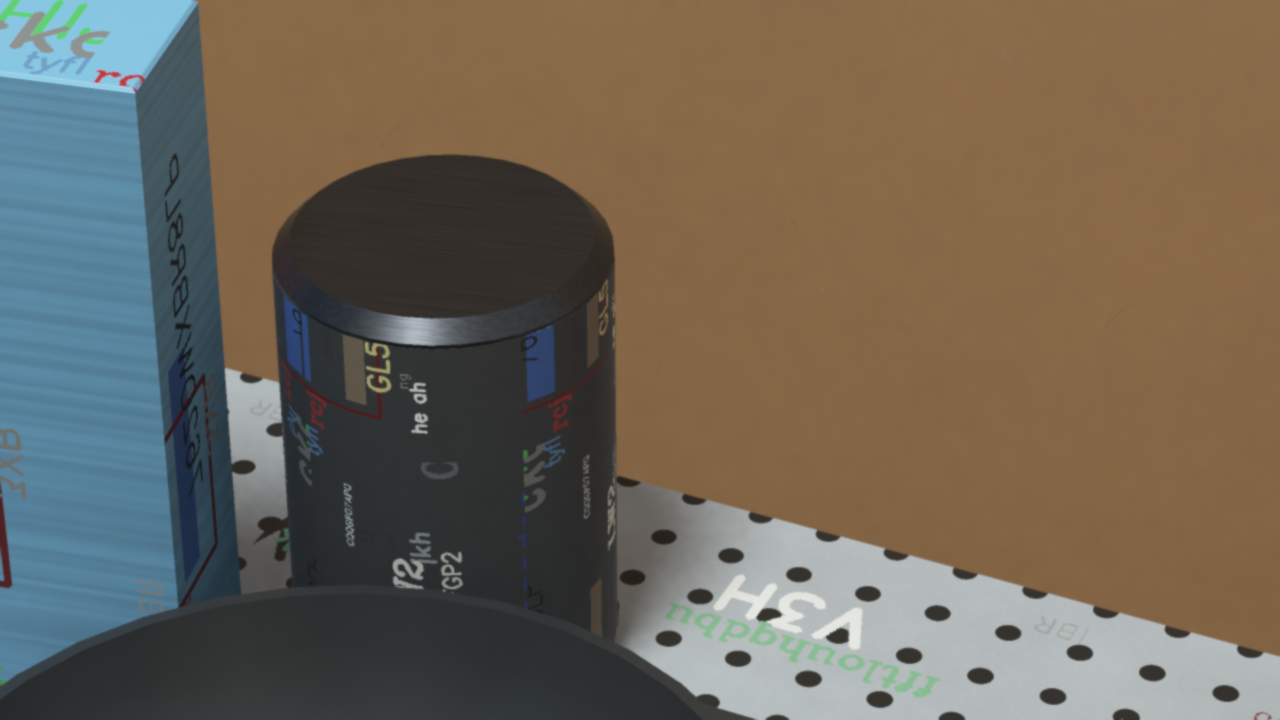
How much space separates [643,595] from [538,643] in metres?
0.097

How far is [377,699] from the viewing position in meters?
0.881

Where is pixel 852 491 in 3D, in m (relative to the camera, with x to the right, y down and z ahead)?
(0.065, 0.040, 1.254)

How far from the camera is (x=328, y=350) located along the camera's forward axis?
2.862ft

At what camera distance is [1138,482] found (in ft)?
3.953

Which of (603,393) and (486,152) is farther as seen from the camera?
(486,152)

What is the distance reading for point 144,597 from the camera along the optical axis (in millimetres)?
878

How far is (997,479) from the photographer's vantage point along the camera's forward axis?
4.025 ft

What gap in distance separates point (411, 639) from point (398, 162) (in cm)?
10.9

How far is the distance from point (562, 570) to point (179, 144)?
13.8 cm

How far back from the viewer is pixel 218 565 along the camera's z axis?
35.46 inches

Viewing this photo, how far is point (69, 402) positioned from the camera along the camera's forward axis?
0.853 meters

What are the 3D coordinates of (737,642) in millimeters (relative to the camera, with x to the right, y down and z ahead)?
(22, 65, 950)

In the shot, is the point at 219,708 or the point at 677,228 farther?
the point at 677,228

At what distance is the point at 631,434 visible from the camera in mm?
1281

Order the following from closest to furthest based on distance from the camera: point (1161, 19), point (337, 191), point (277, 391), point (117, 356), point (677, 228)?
point (117, 356) < point (337, 191) < point (277, 391) < point (1161, 19) < point (677, 228)

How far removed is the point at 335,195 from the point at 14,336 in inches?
3.51
